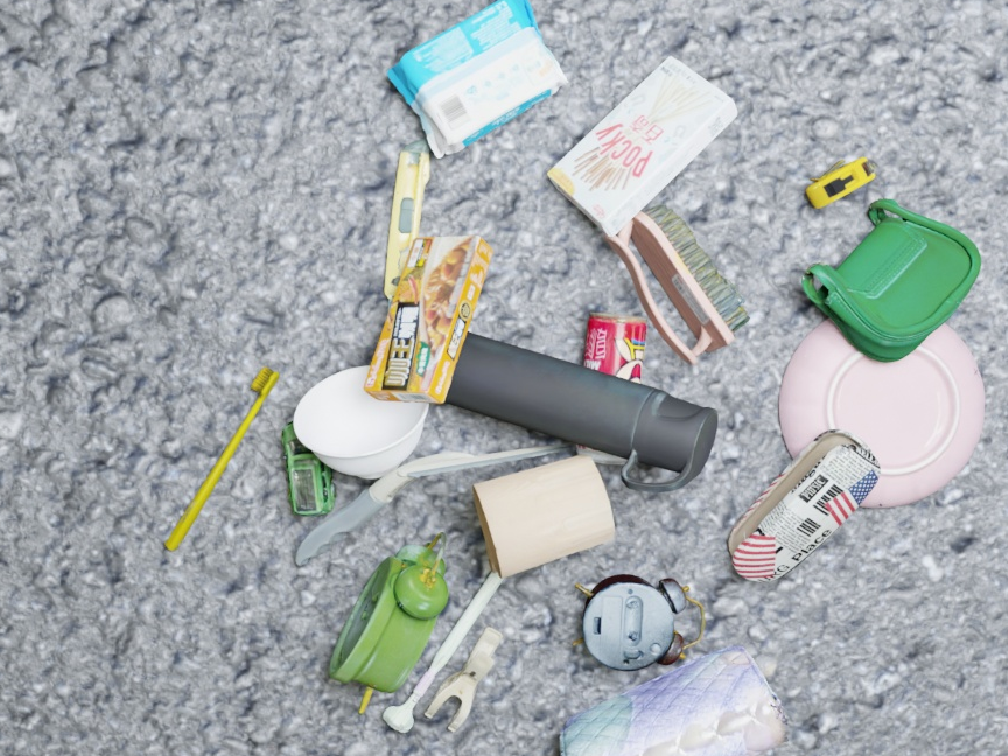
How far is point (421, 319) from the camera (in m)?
0.916
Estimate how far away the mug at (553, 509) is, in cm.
93.7
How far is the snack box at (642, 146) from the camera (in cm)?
94.8
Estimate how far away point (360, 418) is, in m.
0.917
